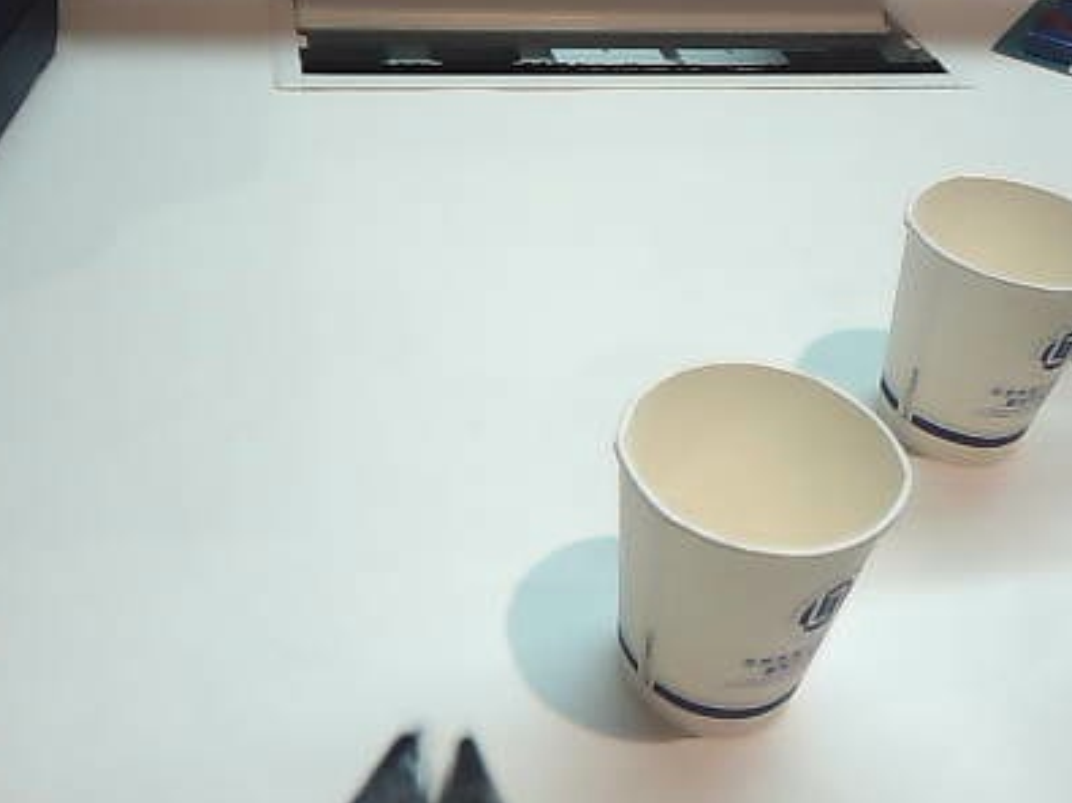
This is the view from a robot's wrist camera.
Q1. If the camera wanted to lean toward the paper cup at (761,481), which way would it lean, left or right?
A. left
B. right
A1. B. right

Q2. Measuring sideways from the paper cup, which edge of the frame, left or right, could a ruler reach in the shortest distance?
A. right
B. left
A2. A. right

